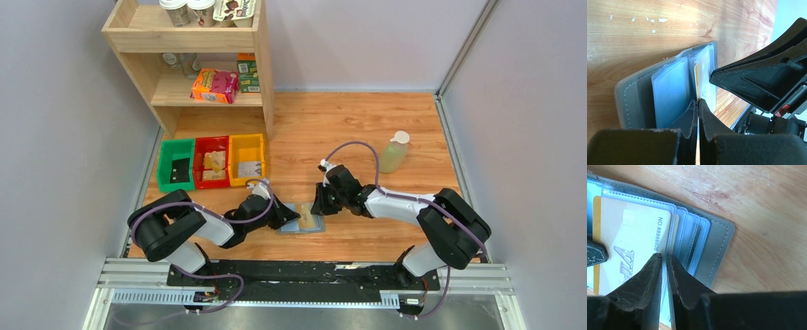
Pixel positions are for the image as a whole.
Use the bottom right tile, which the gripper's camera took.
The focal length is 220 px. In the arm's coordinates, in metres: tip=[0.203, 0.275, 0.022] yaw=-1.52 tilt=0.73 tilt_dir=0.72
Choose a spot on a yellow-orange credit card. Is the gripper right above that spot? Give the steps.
Yellow-orange credit card: pixel (628, 232)
Going straight down, the gripper lands at: (669, 252)
Error right in the picture ≈ -0.022 m
Error up in the picture ≈ 0.017 m
Picture right, in the arm's axes = (cos(yaw), sin(yaw)) = (cos(-1.52), sin(-1.52)) = (0.051, -0.999)
Picture up, in the arm's axes = (-sin(yaw), cos(yaw)) = (0.999, 0.051)
Move = error right * picture right + error up * picture up = -0.022 * (0.051, -0.999) + 0.017 * (0.999, 0.051) = (0.016, 0.023) m
Goal = tip + move = (0.203, 0.275) + (0.016, 0.023) = (0.219, 0.298) m
Distance to move = sqrt(0.016^2 + 0.023^2) = 0.028 m
Lined up (within 0.02 m)? 0.028 >= 0.02, so no
